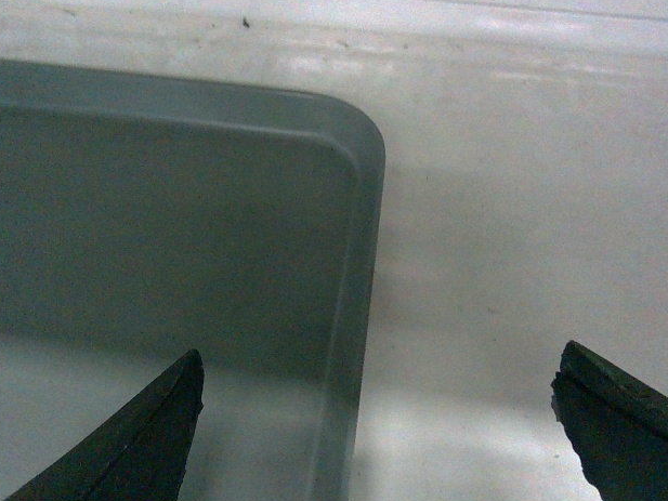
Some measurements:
Euclidean the shelf seen at [503, 210]–the spot at [620, 265] - 4.4 centimetres.
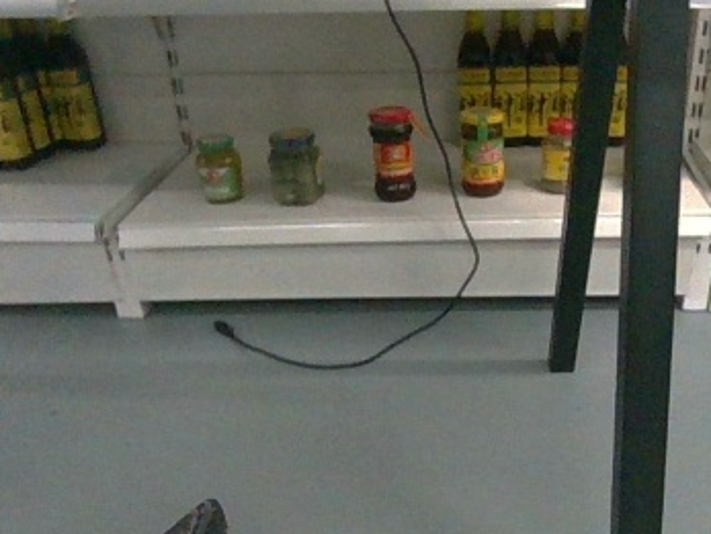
Euclidean the black table leg seen at [644, 340]–the spot at [578, 117] - 36.6 centimetres.
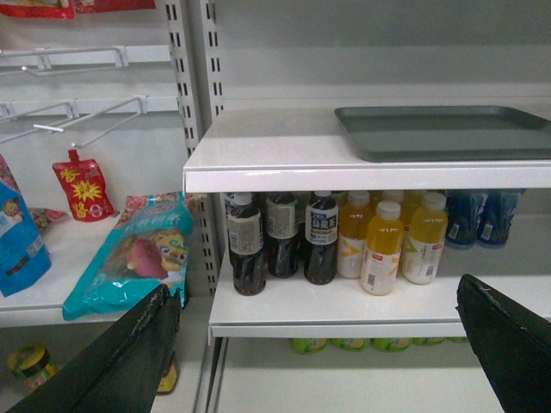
Euclidean the spot at [310, 160]–the red pouch seen at [83, 185] - 58.8 centimetres.
